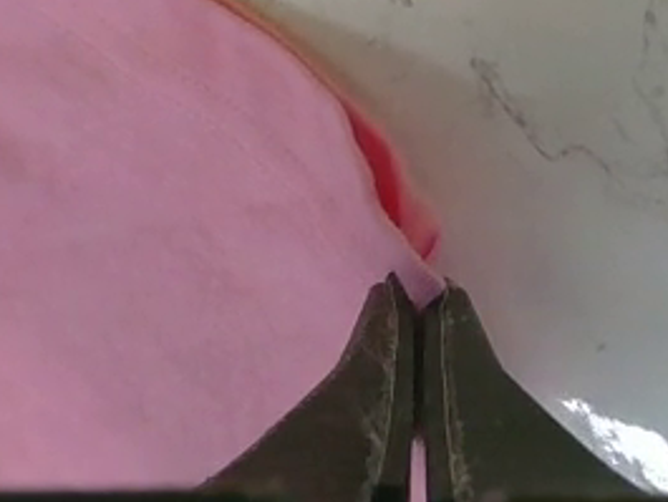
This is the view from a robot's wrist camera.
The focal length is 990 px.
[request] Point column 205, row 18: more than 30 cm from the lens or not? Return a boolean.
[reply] false
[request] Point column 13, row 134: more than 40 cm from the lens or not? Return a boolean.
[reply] false
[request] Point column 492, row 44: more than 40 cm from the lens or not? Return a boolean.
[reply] false
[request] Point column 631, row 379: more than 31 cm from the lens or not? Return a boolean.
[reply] false
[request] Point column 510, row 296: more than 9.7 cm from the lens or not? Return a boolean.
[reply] true
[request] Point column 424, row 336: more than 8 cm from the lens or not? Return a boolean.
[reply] true
